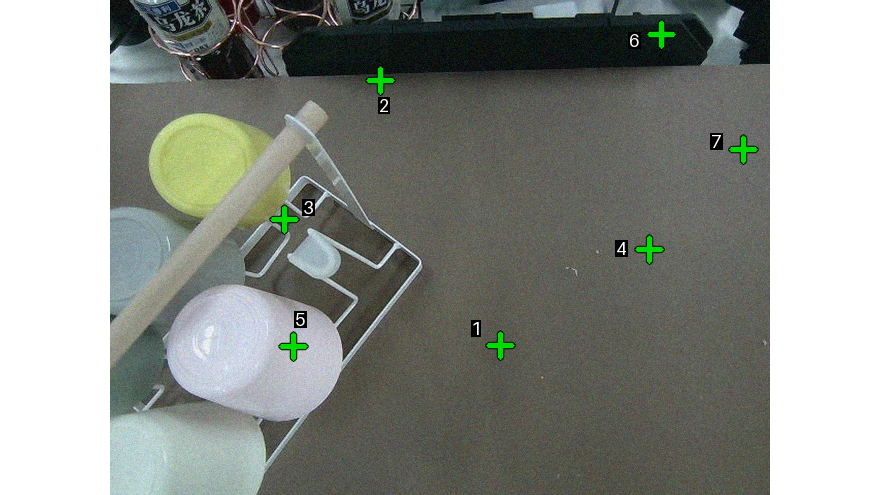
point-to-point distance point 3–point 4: 315 mm
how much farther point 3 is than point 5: 164 mm
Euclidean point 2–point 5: 291 mm
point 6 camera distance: 416 mm
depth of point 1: 390 mm
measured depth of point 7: 427 mm
